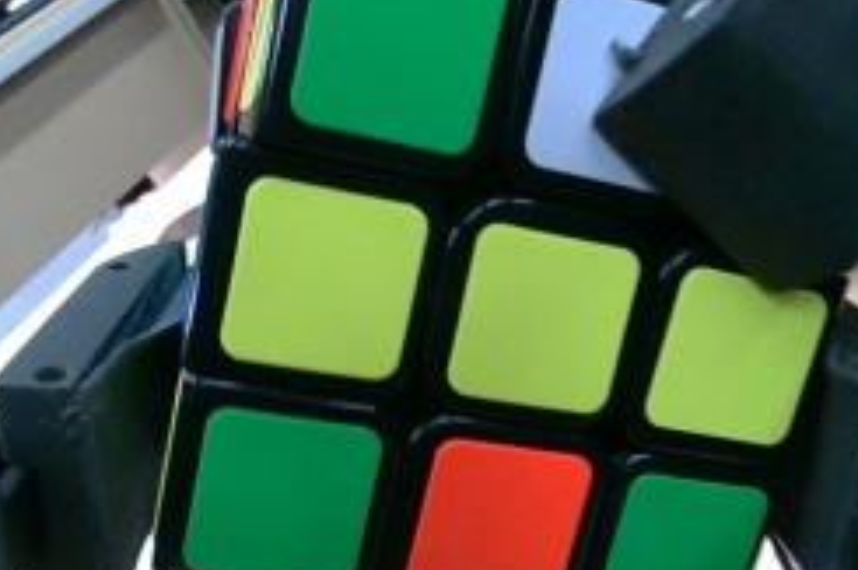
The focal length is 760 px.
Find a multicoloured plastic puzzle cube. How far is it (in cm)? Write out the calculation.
Location: (492, 407)
Opposite edges: (204, 231), (832, 315)
Apparent size = √((832 − 204)² + (315 − 231)²) = 634 px
True size ≈ 6.1 cm
Depth = focal length × true size ÷ apparent size = 760 × 6.1 ÷ 634 = 7.3 cm
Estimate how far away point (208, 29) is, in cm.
190.7
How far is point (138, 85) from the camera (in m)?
1.775
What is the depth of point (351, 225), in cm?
6.9
